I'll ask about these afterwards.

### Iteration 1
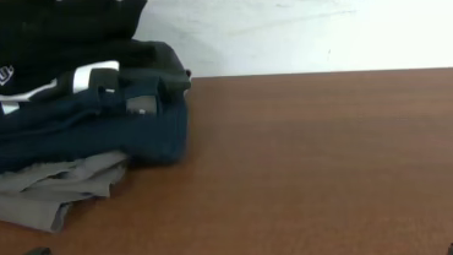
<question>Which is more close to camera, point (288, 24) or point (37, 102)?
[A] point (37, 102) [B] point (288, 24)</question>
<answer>[A]</answer>
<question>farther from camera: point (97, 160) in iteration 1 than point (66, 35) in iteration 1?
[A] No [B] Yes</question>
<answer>[A]</answer>

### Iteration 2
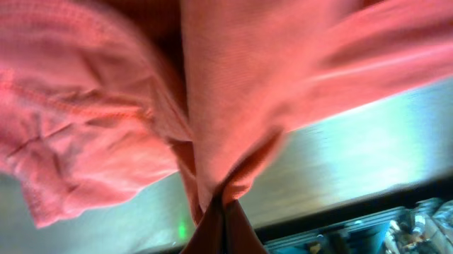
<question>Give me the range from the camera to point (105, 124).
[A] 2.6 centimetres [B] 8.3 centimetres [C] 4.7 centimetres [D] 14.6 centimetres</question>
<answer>[D]</answer>
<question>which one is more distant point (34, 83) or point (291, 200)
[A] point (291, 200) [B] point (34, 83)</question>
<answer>[A]</answer>

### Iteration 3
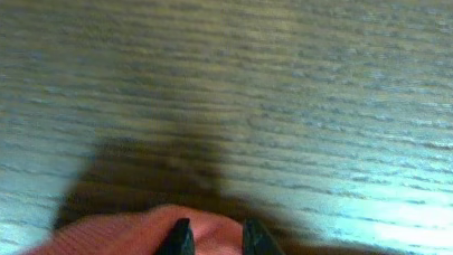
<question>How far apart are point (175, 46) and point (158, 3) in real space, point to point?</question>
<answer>1.2 centimetres.</answer>

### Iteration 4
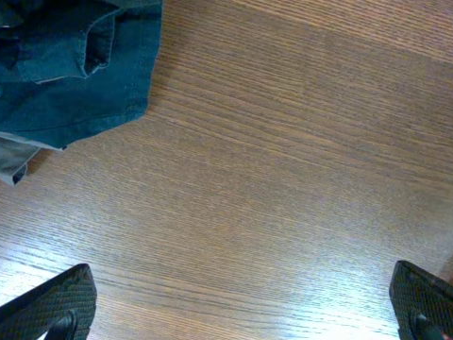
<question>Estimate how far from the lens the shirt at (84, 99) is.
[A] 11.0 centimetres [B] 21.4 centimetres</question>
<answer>[B]</answer>
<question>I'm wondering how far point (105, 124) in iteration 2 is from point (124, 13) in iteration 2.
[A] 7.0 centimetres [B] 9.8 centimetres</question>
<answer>[A]</answer>
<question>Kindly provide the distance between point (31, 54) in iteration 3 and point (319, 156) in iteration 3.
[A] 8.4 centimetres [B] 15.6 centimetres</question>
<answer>[A]</answer>
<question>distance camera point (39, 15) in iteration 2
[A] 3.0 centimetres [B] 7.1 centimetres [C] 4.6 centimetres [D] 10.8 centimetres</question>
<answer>[D]</answer>
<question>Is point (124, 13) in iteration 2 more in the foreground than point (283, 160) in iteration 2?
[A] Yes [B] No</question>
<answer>[A]</answer>
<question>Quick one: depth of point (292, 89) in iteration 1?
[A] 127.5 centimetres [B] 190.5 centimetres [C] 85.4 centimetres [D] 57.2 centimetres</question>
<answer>[D]</answer>
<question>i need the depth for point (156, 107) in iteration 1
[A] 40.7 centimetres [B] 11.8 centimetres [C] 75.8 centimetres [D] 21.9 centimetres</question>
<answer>[A]</answer>
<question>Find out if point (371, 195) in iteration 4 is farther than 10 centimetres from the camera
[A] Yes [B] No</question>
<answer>[A]</answer>
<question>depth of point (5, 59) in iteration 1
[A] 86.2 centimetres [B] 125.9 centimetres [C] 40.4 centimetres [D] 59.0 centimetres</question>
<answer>[C]</answer>
